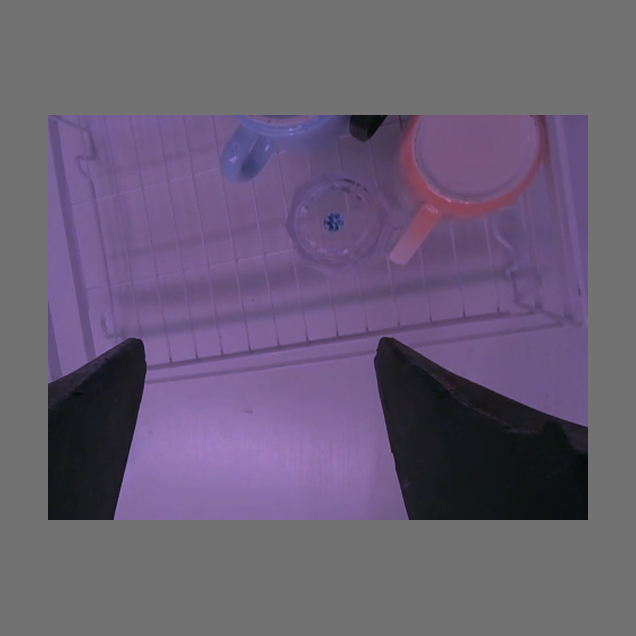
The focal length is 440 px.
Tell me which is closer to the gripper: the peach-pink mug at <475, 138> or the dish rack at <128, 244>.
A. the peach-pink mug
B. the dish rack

A

